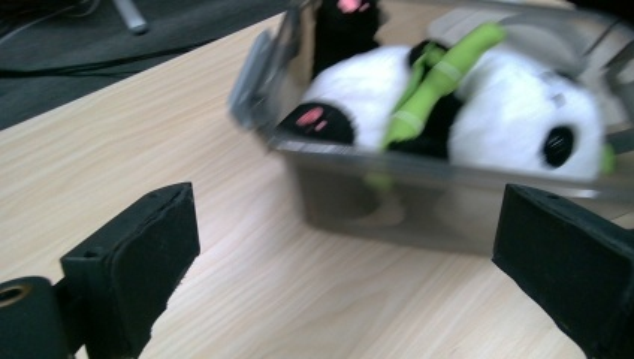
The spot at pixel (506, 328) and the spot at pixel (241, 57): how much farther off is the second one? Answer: Approx. 0.165 m
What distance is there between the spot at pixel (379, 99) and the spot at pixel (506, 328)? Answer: Approx. 0.191 m
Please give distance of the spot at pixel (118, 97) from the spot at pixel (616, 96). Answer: Approx. 0.453 m
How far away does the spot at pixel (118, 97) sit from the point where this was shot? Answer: Approx. 0.362 m
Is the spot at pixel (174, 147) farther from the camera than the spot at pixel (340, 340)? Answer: Yes
